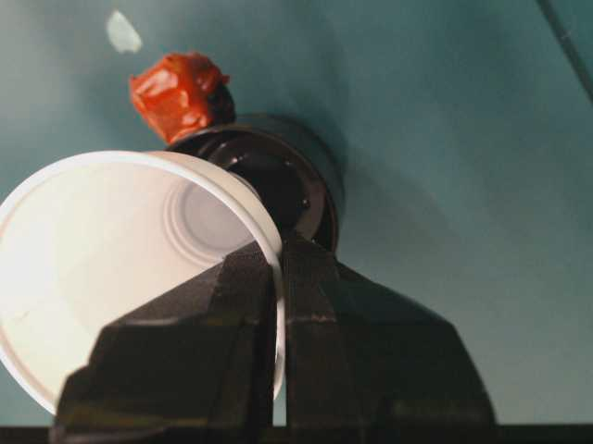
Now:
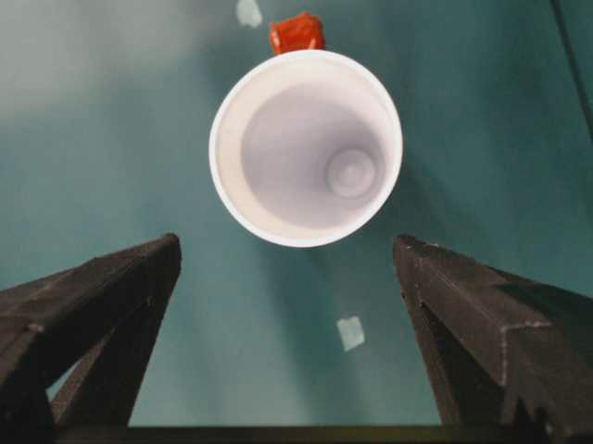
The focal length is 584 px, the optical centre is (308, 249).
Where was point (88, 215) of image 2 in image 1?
hidden
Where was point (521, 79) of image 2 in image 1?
[478, 25]
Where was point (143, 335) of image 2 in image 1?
on the gripper
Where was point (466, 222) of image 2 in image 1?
[449, 218]
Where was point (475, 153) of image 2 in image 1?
[441, 134]
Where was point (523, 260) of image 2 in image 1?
[528, 246]
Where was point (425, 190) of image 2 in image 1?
[391, 192]
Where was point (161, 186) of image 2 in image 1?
hidden
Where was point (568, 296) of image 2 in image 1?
on the gripper
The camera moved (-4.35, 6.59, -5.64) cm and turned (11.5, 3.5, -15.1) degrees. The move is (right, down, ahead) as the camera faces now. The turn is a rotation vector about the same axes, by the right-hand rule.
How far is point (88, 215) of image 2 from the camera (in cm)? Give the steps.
Match in image 1: hidden, so can't triangulate
Depth by eye ~ 33.2 cm
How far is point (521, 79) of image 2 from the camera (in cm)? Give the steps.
Match in image 1: (478, 25)
Lens distortion: small
Corrected for the turn = (478, 25) rotated by (-11.5, -3.5, 15.1) degrees = (467, 196)
Parallax in y = 196 - 79 = 117 px
Pixels from centre = 196 - 249 = -53 px
Depth = (focal length * move down - pixels from centre * move ahead) / parallax = (584 * 6.59 - (-53) * (-5.64)) / 117 = (3848.56 - 298.92) / 117 = 3549.64 / 117 = 30.3 cm
